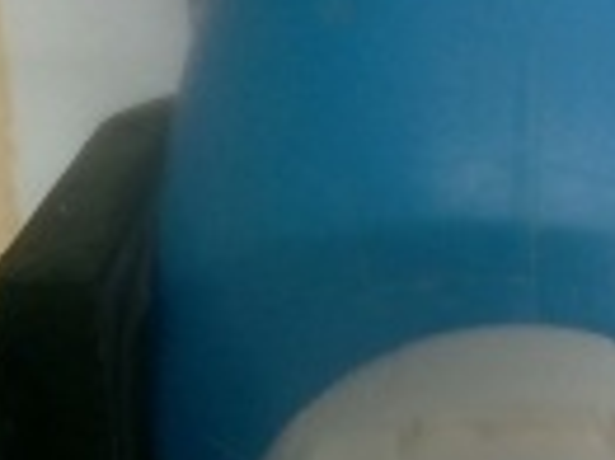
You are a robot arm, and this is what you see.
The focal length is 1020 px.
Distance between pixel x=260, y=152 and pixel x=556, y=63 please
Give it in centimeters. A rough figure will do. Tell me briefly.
The direct distance between pixel x=260, y=152 and pixel x=556, y=63 works out to 2 centimeters.
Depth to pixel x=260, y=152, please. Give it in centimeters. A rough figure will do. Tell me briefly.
The camera is separated from pixel x=260, y=152 by 8 centimeters.
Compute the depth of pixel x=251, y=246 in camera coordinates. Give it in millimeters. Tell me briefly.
In this image, the depth of pixel x=251, y=246 is roughly 75 millimeters.
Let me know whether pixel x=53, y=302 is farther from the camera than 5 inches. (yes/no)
No
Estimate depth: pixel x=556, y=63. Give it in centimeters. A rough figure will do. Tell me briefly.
The camera is separated from pixel x=556, y=63 by 7 centimeters.
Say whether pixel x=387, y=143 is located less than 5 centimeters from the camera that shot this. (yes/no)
No
